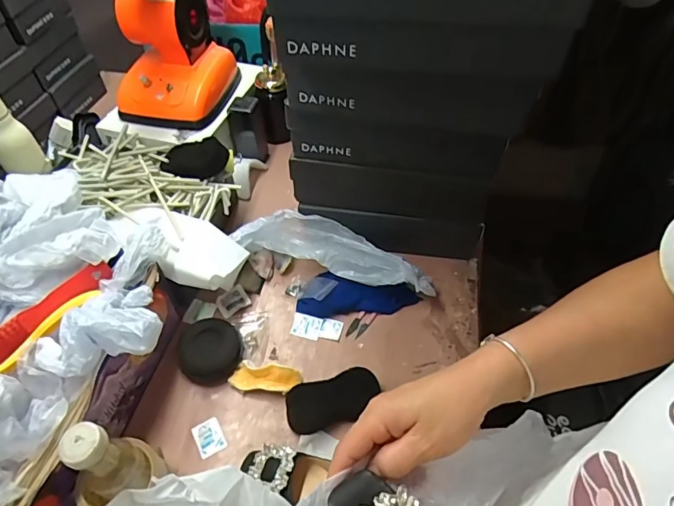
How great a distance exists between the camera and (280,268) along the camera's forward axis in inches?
30.84

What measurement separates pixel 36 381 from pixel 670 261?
2.078ft

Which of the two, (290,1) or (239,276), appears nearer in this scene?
(290,1)

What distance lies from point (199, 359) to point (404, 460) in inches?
15.34

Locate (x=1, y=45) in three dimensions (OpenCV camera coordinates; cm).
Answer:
(-61.2, -37.8, 85.2)

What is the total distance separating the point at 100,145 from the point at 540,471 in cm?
86.1

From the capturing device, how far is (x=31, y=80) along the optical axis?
0.927 m

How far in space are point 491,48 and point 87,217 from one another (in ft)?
1.703

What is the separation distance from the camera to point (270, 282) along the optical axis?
77.6cm

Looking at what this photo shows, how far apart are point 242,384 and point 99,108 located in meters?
0.859

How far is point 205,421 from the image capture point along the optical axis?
64.0cm

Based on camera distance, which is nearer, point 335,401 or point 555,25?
point 555,25

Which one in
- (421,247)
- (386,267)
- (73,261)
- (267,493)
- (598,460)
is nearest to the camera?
(598,460)

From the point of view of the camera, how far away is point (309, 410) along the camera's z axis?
24.88 inches

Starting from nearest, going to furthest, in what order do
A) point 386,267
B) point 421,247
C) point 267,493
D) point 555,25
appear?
point 555,25 → point 267,493 → point 386,267 → point 421,247

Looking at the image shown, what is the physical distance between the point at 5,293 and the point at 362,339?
0.474m

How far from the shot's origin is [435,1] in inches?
16.91

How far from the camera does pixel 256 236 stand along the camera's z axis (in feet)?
2.483

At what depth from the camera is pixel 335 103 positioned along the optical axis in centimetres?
58.9

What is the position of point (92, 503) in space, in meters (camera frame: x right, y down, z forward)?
(-0.264, 0.271, 0.506)

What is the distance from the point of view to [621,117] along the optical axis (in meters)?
1.050

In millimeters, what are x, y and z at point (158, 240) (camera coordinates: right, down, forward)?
(-235, -16, 617)

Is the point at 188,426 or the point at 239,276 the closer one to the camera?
the point at 188,426
